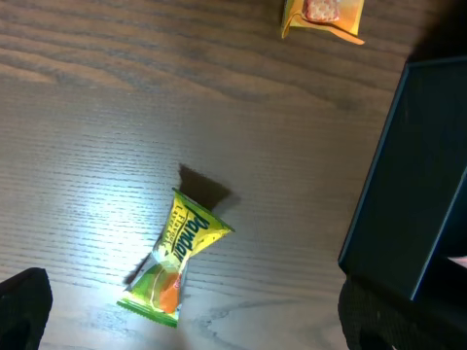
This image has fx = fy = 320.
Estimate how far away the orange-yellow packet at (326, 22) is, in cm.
21.2
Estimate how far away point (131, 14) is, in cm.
22.7
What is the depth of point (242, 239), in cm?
28.1
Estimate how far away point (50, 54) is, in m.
0.233
